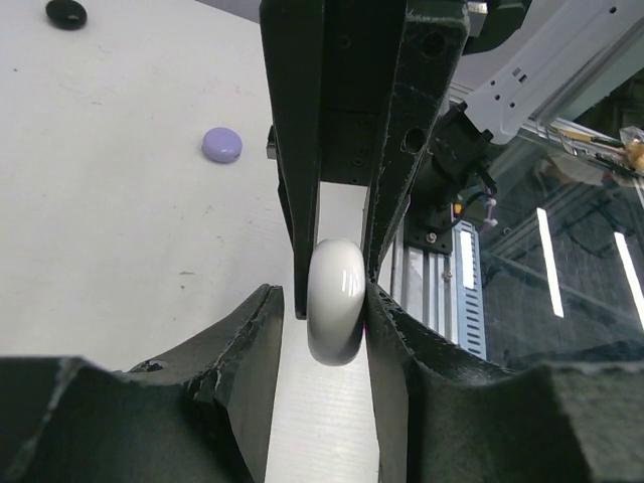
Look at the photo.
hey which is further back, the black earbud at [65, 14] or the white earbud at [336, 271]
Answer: The black earbud.
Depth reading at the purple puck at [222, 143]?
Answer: Approx. 0.497 meters.
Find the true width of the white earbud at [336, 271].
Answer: Approx. 0.019 meters.
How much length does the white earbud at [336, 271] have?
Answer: Approx. 0.046 meters.
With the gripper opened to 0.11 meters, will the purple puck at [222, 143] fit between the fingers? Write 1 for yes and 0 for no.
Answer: 1
